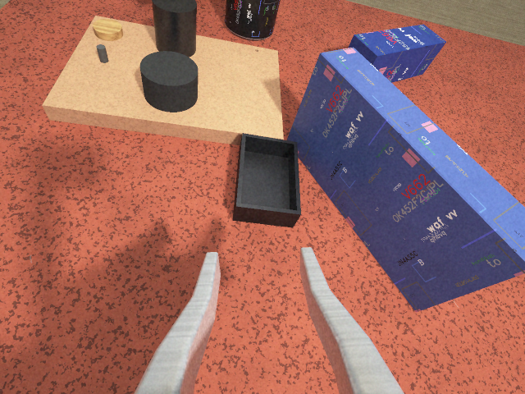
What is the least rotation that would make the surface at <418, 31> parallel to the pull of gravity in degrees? about 90 deg
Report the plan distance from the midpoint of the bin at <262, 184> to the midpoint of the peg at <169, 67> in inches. about 4.8 inches
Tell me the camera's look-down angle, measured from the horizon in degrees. about 55 deg
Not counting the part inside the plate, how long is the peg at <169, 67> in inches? about 1.1 inches
